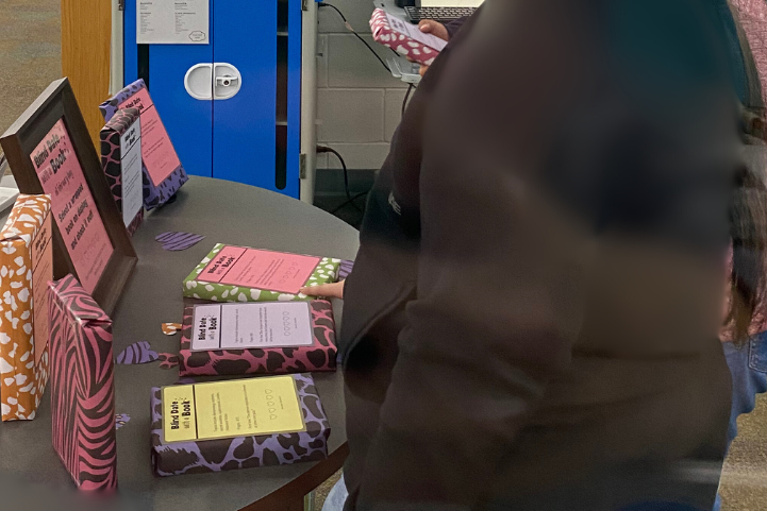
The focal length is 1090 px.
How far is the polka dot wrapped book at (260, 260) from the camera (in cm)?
116.1
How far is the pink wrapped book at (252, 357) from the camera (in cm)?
101.4
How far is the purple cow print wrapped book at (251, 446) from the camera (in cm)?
89.5
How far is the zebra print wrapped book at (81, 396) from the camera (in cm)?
82.0
